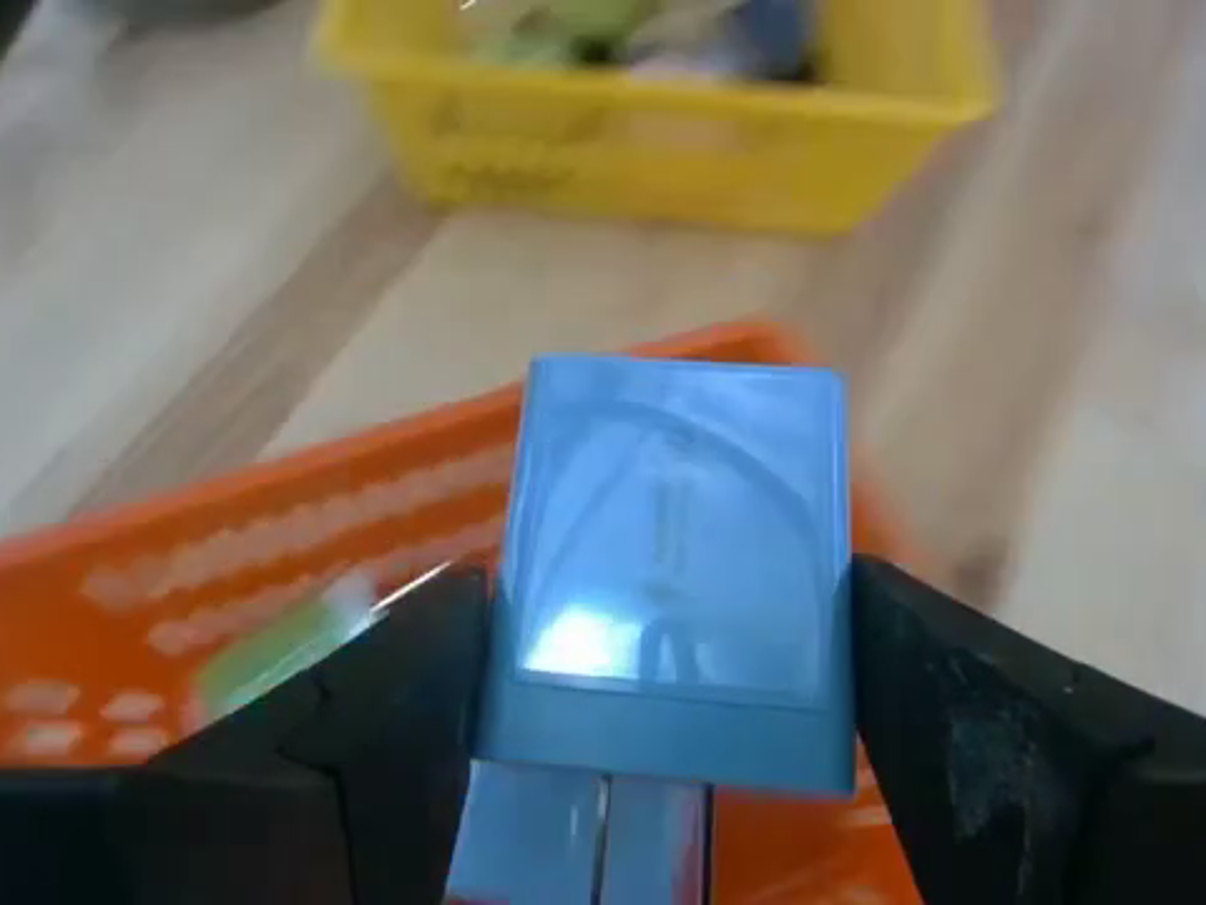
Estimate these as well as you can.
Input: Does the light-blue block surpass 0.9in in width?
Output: Yes.
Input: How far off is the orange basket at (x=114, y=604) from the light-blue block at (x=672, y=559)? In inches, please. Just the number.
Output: 4
